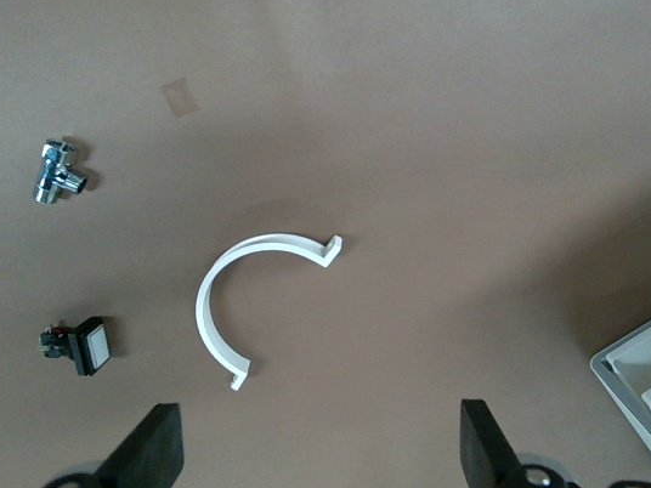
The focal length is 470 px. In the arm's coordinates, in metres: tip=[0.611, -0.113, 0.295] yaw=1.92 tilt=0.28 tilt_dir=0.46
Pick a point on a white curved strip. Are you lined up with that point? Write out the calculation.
White curved strip: pixel (278, 242)
Spot straight below the gripper: (331, 186)
Gap right in the image: about -0.053 m
Gap up in the image: about -0.052 m
Image right, in the arm's axes = (cos(yaw), sin(yaw)) = (cos(1.92), sin(1.92)) = (-0.342, 0.940)
Image up, in the arm's axes = (-sin(yaw), cos(yaw)) = (-0.940, -0.342)
Move = gap right * image right + gap up * image up = -0.053 * (-0.342, 0.940) + (-0.052) * (-0.940, -0.342) = (0.067, -0.032) m
Target = tip + move = (0.611, -0.113) + (0.067, -0.032) = (0.678, -0.145) m
Length of the move = sqrt(0.067^2 + (-0.032)^2) = 0.074 m
Lined up (within 0.02 m)? 0.074 >= 0.02, so no
